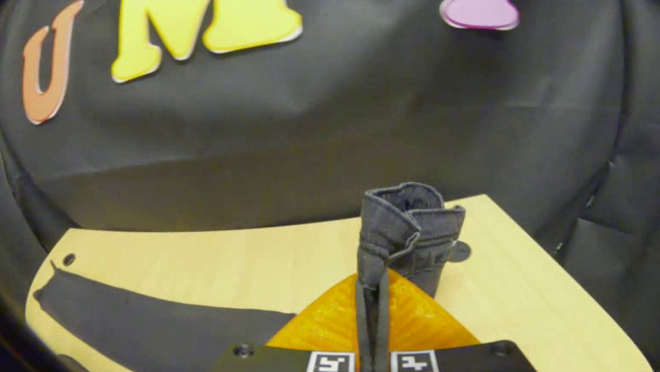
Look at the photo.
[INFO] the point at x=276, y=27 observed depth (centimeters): 37
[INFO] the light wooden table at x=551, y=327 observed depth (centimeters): 23
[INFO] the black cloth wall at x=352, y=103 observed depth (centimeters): 44
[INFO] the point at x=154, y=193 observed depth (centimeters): 54
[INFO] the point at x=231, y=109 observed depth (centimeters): 45
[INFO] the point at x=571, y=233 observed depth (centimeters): 61
